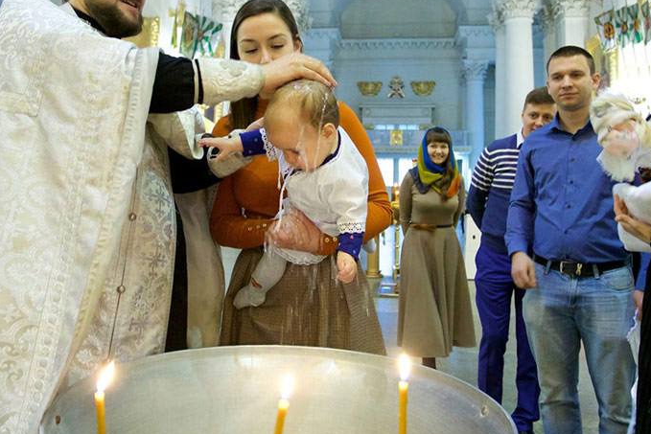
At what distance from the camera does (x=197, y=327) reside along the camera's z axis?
1.60 metres

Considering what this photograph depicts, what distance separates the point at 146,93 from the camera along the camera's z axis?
1234 mm

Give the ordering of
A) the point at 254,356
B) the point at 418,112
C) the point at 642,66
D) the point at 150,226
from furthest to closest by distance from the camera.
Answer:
the point at 418,112
the point at 642,66
the point at 150,226
the point at 254,356

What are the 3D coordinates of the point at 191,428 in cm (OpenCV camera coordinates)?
(-26, 41, 117)

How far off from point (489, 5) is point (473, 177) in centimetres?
1925

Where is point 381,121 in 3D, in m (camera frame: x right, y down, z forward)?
(2.27, -3.90, 22.80)

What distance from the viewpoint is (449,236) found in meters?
4.16

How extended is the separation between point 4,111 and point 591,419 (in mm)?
2911

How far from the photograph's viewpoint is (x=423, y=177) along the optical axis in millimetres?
4302

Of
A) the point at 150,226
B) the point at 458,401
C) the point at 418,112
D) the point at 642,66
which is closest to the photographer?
the point at 458,401

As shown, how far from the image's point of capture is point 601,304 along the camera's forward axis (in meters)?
1.97

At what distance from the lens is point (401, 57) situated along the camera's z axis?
23.1 m

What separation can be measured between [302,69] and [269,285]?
0.61 m

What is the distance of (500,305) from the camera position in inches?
116

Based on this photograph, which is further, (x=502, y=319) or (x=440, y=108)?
(x=440, y=108)

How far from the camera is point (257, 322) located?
165cm

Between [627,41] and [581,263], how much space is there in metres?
9.21

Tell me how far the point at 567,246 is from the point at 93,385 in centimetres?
162

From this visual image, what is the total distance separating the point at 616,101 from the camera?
173 cm

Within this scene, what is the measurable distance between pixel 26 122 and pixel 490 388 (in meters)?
2.43

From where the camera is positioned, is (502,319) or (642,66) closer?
(502,319)

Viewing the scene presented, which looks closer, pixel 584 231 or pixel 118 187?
pixel 118 187

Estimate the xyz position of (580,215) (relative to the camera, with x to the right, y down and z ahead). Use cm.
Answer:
(92, -1, 202)
